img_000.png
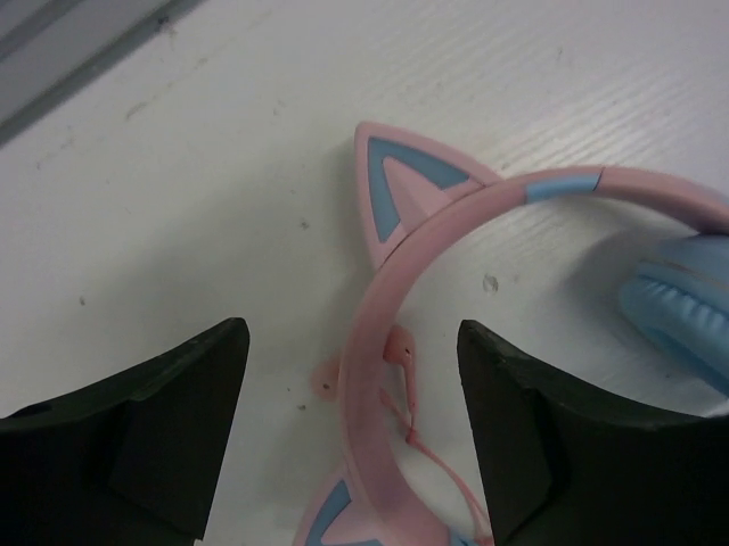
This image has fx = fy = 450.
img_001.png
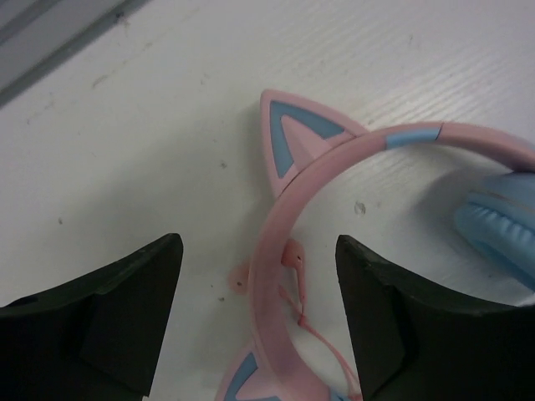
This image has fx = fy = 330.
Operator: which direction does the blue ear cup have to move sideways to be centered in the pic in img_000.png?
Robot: Left
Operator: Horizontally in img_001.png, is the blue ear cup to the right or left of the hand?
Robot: Right
